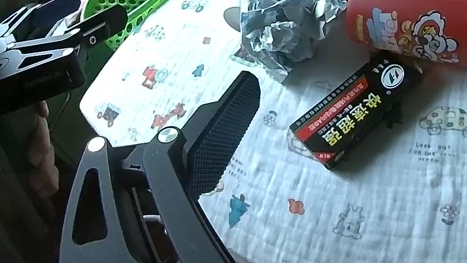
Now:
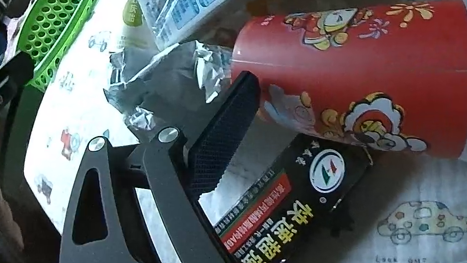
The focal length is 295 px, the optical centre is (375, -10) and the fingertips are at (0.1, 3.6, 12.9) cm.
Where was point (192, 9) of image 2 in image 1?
out of view
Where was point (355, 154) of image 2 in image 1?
[410, 67]
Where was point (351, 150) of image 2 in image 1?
[408, 64]
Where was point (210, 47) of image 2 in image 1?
out of view
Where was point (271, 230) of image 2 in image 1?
[350, 112]
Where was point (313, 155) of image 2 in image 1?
[384, 67]
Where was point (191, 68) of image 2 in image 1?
[310, 7]
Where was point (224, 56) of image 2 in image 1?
out of view
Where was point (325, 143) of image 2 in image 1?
[393, 58]
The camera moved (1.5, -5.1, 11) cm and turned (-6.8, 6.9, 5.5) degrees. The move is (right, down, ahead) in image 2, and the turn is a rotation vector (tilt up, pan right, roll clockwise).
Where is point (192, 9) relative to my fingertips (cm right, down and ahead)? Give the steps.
In image 1: out of view, so can't triangulate
Depth ≈ 14.5 cm
Right of the camera ≈ -10.5 cm
Down from the camera ≈ 1.1 cm
Offset = (right, down, depth) - fingertips = (-10.5, 1.1, 14.5) - (0.1, 3.6, 12.9) = (-10.6, -2.5, 1.6) cm
Between the fingers? no
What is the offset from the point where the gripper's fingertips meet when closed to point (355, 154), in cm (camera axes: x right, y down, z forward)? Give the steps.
In image 1: (410, 67)
Lens distortion: too large to triangulate
Depth ≈ 13.4 cm
Right of the camera ≈ -1.1 cm
Down from the camera ≈ 8.4 cm
Offset = (right, down, depth) - fingertips = (-1.1, 8.4, 13.4) - (0.1, 3.6, 12.9) = (-1.2, 4.8, 0.5) cm
Between the fingers? no
